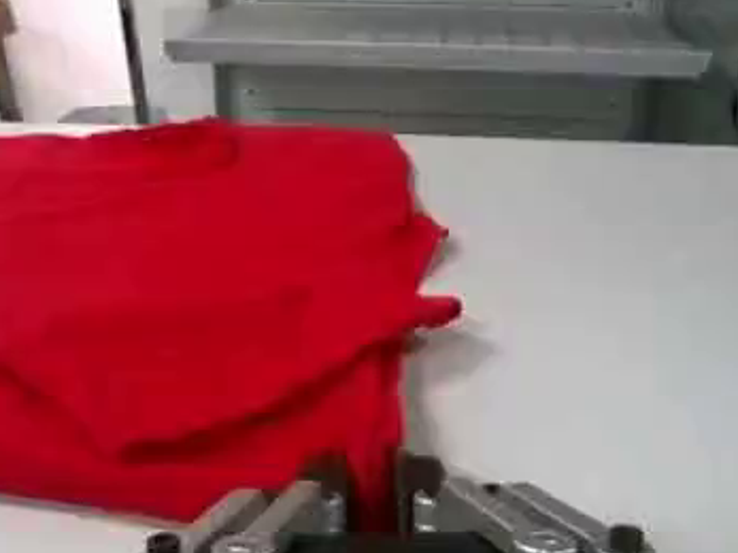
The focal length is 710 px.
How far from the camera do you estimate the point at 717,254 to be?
0.371 metres

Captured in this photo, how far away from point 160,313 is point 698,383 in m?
0.221

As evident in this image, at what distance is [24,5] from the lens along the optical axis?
1839 mm

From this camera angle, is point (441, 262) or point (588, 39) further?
point (588, 39)

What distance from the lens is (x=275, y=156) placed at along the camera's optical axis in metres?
0.498

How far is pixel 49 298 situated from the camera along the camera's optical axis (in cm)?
31.9

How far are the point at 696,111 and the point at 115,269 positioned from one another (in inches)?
45.94

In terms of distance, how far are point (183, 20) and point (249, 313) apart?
1.153 meters

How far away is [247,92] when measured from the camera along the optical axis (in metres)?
1.605

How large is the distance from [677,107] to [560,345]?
3.993 feet

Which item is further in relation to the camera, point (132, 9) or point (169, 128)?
point (132, 9)

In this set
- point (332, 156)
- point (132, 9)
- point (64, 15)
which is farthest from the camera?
point (64, 15)

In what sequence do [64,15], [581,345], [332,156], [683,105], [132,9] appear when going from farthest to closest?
[64,15] → [683,105] → [132,9] → [332,156] → [581,345]

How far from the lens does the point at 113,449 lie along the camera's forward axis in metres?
0.226

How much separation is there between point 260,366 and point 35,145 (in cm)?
34.4

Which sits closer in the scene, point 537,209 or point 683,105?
point 537,209

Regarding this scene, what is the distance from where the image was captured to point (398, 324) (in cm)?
28.4

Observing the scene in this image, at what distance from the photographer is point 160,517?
211 millimetres

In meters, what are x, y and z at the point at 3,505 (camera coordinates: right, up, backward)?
(-0.114, -0.071, -0.212)

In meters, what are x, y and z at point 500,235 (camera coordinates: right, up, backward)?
(0.072, 0.022, -0.389)

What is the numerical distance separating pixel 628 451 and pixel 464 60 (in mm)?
1031

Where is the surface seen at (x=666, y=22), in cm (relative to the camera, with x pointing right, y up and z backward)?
(57.0, 48.4, -138.8)

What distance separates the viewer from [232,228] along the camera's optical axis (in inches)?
15.44
